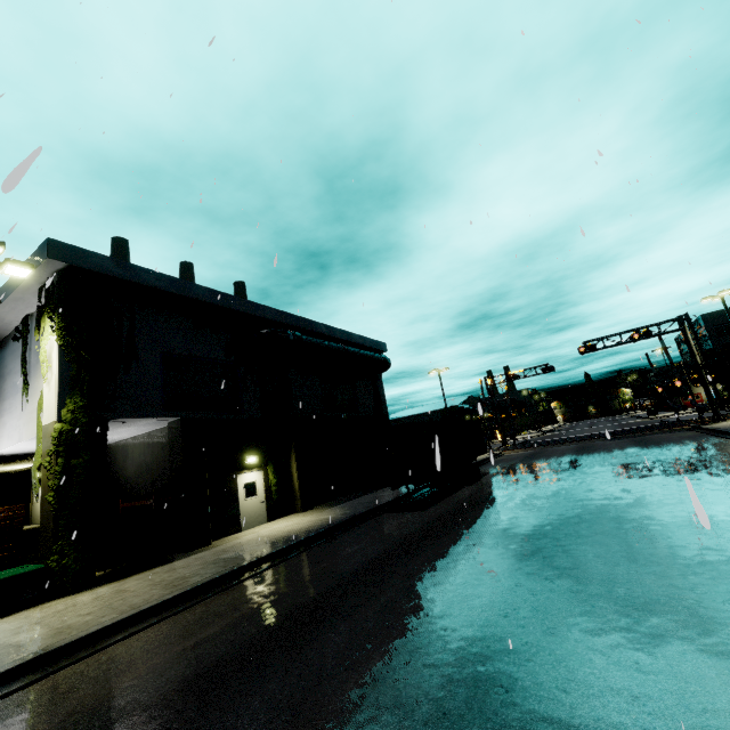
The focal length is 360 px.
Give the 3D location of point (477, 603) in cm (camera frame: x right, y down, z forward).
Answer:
(190, 404, 617)

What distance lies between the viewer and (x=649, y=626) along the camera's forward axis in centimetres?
474

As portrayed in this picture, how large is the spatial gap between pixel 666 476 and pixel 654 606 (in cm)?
1104

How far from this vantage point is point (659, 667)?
13.1 feet

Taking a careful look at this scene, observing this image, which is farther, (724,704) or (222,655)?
(222,655)

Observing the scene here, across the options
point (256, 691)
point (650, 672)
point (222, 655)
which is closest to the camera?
point (650, 672)

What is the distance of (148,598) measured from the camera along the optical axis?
8703mm

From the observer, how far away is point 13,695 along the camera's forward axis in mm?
5797

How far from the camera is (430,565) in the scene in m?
8.44

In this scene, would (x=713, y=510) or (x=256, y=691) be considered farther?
(x=713, y=510)

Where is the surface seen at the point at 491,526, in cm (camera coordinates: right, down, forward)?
(375, 480, 1086)

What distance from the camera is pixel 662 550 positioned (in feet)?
23.1

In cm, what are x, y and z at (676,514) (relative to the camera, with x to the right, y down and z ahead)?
(768, 369, 898)

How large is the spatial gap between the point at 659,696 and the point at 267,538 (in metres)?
12.1

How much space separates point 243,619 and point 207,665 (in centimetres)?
153

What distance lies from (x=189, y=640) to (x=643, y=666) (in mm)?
7024

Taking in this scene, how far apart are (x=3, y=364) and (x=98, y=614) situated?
13.5 m

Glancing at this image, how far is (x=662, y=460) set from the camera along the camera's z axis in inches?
679

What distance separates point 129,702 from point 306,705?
272 cm

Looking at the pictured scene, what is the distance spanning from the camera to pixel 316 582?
8.61m

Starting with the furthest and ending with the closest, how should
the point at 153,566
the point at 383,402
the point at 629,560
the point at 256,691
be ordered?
the point at 383,402 → the point at 153,566 → the point at 629,560 → the point at 256,691

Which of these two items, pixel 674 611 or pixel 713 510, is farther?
pixel 713 510

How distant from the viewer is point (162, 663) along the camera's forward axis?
19.7 feet
